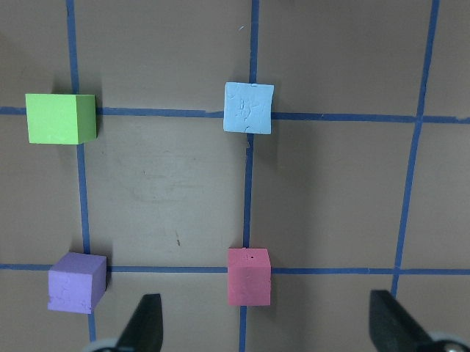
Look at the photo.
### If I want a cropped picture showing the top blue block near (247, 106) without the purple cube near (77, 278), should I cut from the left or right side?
left

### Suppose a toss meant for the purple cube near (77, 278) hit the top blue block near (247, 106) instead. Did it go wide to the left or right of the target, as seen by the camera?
right

